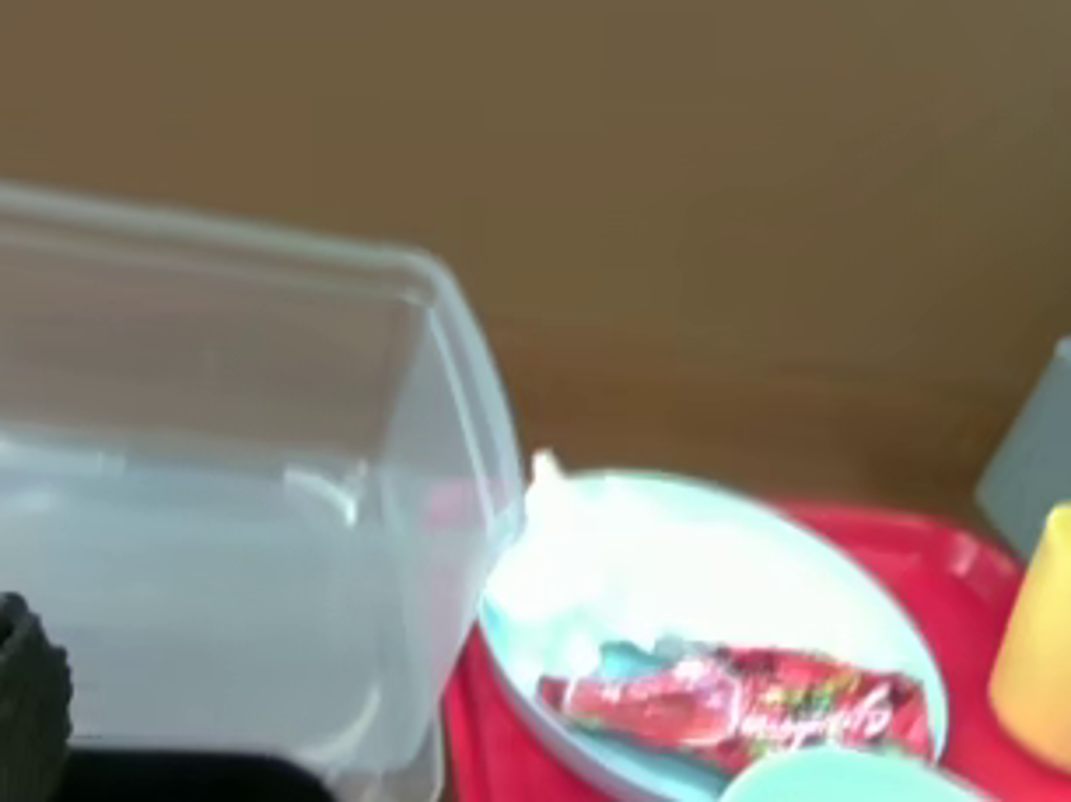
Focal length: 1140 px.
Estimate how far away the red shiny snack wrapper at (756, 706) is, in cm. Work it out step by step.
True span ≈ 12.3 cm
Edge pixels: (566, 720), (922, 694)
Apparent span = √((922 − 566)² + (720 − 694)²) = 357 px
Depth = focal length × true span / apparent span = 1140 × 12.3 / 357 = 39.3 cm
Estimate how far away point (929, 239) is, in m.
0.74
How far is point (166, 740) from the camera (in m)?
0.33
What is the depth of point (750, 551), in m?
0.50
